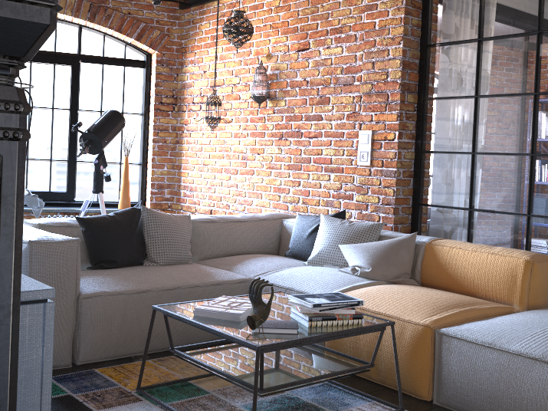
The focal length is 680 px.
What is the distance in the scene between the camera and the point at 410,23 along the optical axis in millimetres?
4717

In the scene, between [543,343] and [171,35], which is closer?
[543,343]

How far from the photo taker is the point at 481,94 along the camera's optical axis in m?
4.43

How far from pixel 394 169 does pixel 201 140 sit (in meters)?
2.46

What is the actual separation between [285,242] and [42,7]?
435cm

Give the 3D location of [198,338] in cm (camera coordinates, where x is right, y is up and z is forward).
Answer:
(-43, -76, 391)

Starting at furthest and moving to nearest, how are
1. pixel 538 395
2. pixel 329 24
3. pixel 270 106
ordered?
pixel 270 106 → pixel 329 24 → pixel 538 395

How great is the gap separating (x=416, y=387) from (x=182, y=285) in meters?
1.40

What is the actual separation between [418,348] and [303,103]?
2770 mm

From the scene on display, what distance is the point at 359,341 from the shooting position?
3428mm

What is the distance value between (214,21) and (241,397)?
4263 millimetres

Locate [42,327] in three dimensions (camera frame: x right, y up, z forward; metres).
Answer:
(-0.40, -0.21, 1.20)

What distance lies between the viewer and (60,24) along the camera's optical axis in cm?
4200

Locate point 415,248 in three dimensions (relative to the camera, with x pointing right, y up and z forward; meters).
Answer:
(0.87, -0.26, 4.18)

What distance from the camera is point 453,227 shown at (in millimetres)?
4620

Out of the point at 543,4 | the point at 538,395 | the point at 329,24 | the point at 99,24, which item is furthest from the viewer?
the point at 99,24

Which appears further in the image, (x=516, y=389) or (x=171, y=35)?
(x=171, y=35)

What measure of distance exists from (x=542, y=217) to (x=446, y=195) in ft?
2.36

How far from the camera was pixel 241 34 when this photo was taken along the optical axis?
5709mm

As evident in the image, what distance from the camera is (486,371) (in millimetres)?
2910

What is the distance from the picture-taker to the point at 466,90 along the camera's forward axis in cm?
452

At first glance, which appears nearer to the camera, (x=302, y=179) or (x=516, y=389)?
(x=516, y=389)

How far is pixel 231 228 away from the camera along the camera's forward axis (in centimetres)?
488
